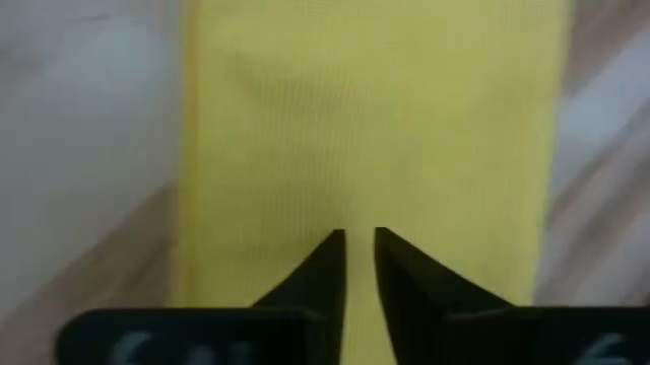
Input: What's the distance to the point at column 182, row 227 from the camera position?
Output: 10.2 cm
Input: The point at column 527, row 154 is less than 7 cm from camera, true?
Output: no
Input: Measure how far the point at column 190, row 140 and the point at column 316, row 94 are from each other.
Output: 4.3 cm
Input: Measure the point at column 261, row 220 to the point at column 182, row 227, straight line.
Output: 2.5 cm
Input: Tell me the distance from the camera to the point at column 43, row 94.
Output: 8.6 cm
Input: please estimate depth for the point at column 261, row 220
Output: 11.0 cm
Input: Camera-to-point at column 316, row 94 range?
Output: 11.2 cm
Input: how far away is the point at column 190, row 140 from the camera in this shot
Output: 10.0 cm
